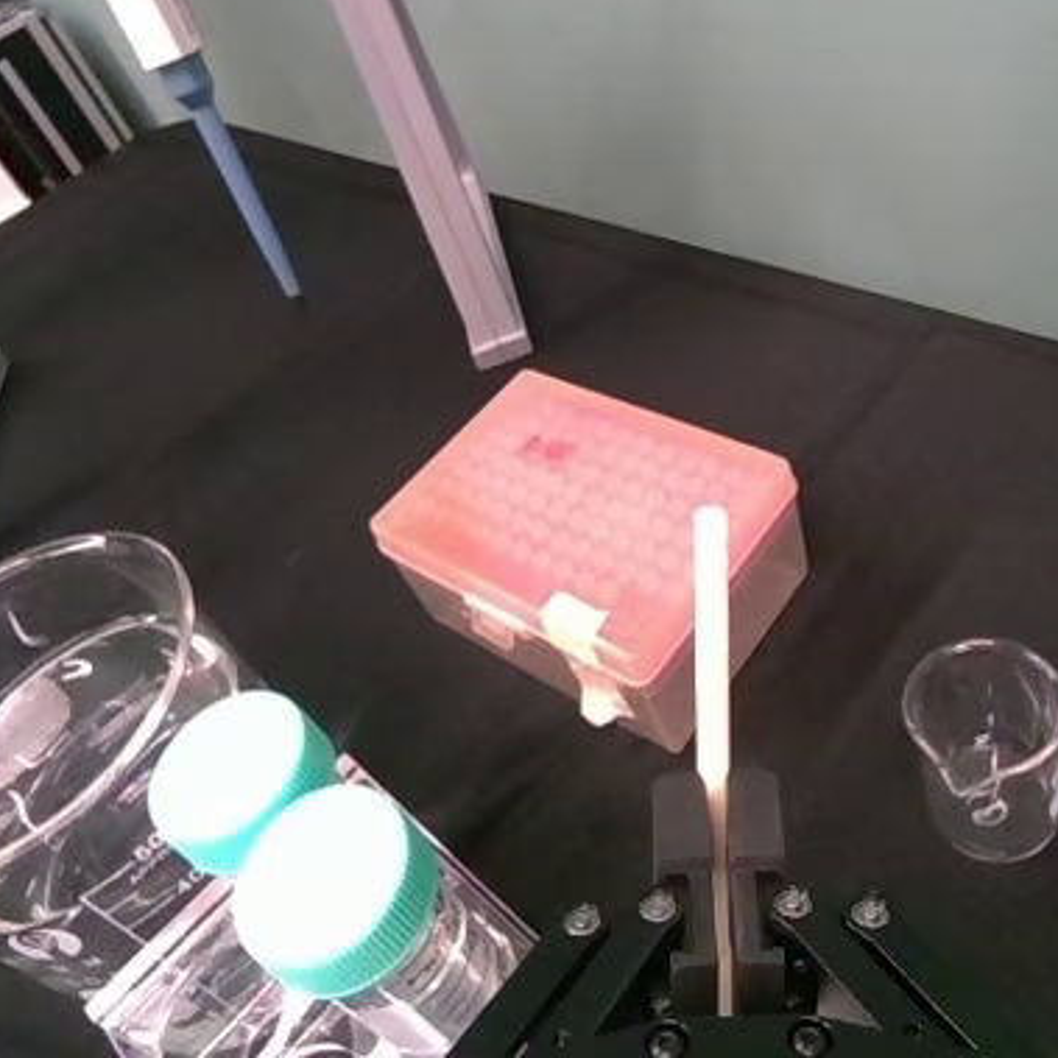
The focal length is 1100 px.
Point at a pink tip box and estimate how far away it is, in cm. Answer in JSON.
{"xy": [542, 540], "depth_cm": 33.7}
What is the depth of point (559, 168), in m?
1.04
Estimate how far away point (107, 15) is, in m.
1.46
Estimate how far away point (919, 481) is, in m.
0.39
